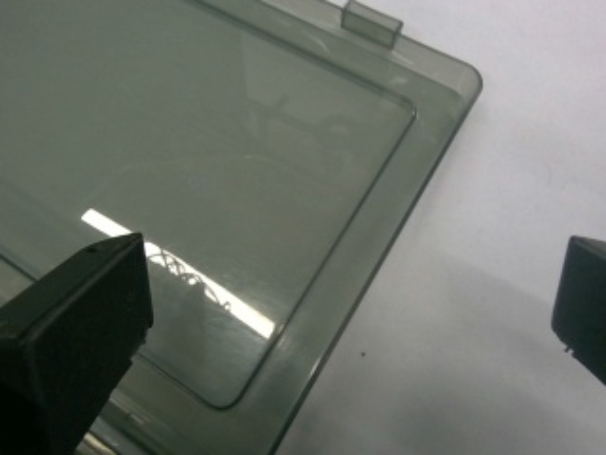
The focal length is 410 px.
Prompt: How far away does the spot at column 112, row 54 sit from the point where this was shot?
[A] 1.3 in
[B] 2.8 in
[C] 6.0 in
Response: [C] 6.0 in

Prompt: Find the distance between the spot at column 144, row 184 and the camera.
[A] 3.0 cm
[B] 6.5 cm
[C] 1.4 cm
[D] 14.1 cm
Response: [D] 14.1 cm

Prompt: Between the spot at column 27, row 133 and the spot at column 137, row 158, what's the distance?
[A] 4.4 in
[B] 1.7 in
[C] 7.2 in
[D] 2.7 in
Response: [B] 1.7 in

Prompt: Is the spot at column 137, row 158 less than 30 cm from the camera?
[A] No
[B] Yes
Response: [B] Yes

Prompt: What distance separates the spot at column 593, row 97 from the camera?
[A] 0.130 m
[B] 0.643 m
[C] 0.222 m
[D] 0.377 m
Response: [A] 0.130 m

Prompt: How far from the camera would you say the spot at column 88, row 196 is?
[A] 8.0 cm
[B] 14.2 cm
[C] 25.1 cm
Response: [B] 14.2 cm

